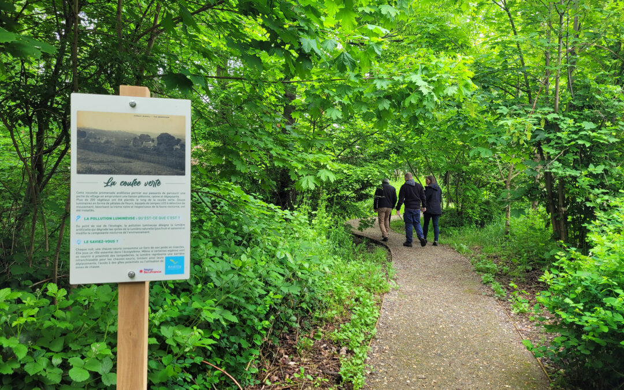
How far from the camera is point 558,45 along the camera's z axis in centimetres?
564

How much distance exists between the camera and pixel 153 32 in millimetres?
3307

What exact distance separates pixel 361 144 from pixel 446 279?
3.84m

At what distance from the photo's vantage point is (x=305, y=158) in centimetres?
361

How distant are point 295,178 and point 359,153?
18.3 feet

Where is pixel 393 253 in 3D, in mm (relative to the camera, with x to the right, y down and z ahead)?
(2212, 1595, 9070)

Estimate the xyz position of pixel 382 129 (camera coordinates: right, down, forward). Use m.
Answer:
(0.76, -0.70, 3.59)

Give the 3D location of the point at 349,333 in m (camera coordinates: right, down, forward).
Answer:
(0.44, 1.64, 3.95)

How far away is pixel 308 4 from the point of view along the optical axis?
111 inches

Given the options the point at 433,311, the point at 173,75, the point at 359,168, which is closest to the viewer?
the point at 173,75

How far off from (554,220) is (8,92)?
7.97 meters

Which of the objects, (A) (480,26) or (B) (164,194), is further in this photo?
(A) (480,26)

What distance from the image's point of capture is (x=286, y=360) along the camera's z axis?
11.3 ft

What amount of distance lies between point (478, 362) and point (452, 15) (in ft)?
23.0

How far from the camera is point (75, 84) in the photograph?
264 centimetres

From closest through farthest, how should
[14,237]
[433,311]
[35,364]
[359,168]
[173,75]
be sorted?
[35,364] < [173,75] < [14,237] < [433,311] < [359,168]

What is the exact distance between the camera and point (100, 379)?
2209mm

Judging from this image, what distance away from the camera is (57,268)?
2914 mm

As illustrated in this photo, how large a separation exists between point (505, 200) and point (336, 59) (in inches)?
198

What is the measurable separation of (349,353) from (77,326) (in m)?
2.71

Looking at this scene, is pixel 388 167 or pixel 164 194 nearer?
pixel 164 194

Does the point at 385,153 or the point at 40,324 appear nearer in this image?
the point at 40,324

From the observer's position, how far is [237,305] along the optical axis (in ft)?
10.1
